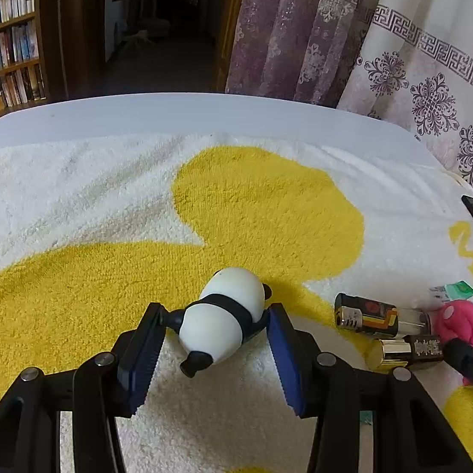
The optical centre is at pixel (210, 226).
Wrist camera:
1. Determine the vector, in m, from the camera's origin to the panda, with components along x right, y down, z forward.
0.004, 0.031, 0.100
2. Hey, could you tell me where the lighters sits relative to the gripper camera? Give me x, y, z in m, with the axes defined as x right, y down, z forward.
0.104, 0.049, 0.134
